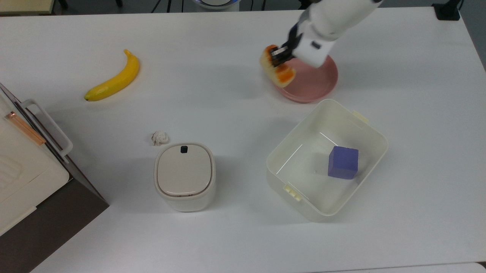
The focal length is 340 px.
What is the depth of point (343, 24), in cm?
61.7
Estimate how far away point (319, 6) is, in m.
0.63
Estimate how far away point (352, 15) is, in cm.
59.0
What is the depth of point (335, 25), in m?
0.62
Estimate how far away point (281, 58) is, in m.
0.83
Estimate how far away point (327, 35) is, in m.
0.66
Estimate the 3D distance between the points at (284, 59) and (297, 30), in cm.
10.8
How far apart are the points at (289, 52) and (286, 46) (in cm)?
2.4
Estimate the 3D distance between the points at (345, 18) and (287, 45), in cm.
18.1
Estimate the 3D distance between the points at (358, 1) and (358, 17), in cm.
3.6
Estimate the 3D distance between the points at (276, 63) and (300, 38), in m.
0.20
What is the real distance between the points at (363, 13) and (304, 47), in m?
0.12
